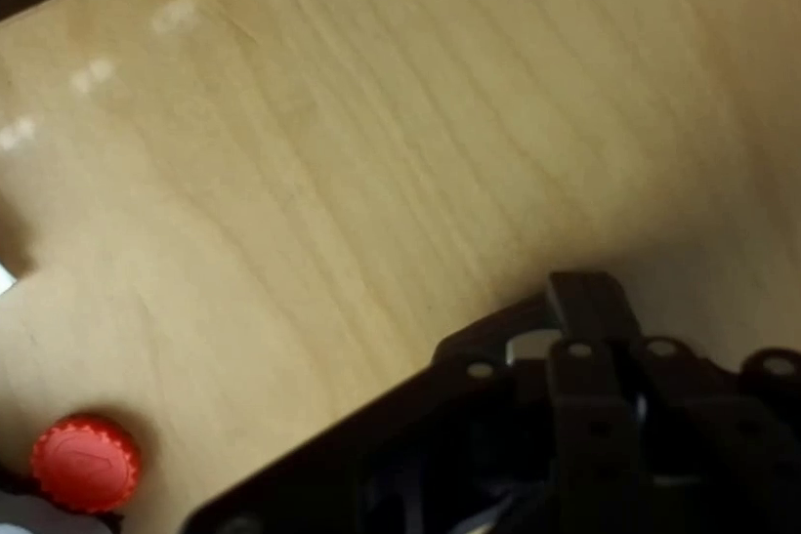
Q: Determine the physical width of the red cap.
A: about 3.3cm
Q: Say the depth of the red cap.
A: about 21.6cm
